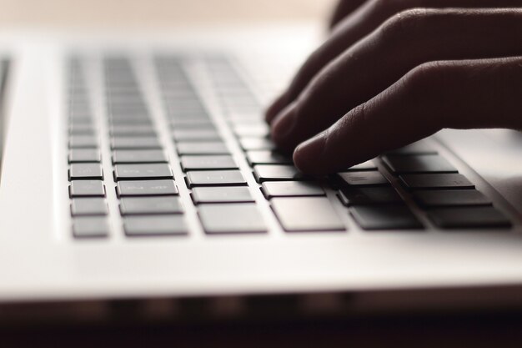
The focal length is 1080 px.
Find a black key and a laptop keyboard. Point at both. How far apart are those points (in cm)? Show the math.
Black key: at (469, 218), depth ≈ 22.5 cm
Laptop keyboard: at (223, 180), depth ≈ 24.4 cm
Difference in the image plane ≈ 5.2 cm
Depth difference = 24.4 - 22.5 = 1.9 cm
Straight-line distance = √(difference in the image plane² + depth difference²) = √(5.2² + 1.9²) = 5.5 cm
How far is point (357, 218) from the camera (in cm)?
22.5
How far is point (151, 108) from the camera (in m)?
0.31
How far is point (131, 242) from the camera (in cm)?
21.2
